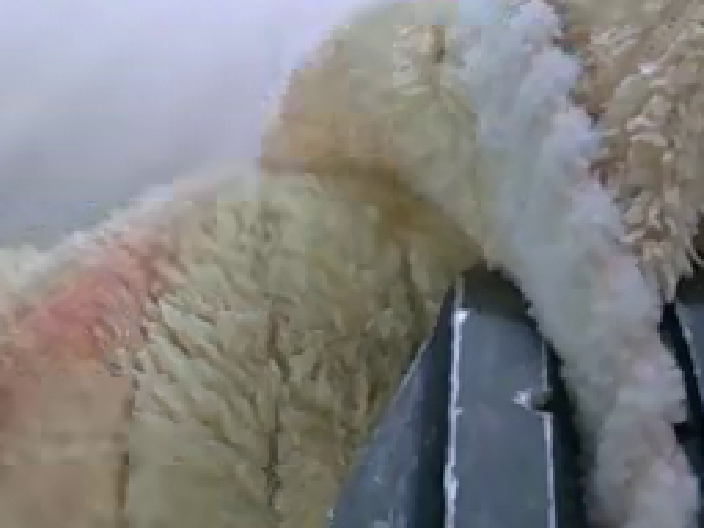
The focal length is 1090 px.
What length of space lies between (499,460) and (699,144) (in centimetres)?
3.2

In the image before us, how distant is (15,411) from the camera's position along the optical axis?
109 millimetres

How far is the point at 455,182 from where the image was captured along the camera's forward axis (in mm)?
90

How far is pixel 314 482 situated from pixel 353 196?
0.087 feet

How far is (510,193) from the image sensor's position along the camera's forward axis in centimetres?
8.3

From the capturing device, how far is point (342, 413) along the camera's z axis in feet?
0.335

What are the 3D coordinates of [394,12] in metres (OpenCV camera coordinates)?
(0.004, -0.025, 0.104)

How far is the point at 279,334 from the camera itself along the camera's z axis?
10.4 centimetres

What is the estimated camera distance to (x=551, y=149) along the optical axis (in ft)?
0.265

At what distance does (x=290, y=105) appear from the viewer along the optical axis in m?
0.114

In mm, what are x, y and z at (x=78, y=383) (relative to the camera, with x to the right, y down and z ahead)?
(-26, 11, 108)

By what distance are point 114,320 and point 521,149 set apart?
0.152 feet

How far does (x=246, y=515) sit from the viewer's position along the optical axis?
0.104 m

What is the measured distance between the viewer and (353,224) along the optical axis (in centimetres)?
10.3

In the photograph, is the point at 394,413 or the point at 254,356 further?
the point at 254,356

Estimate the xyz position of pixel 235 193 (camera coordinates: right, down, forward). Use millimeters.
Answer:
(-12, -7, 111)

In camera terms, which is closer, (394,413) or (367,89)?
(394,413)
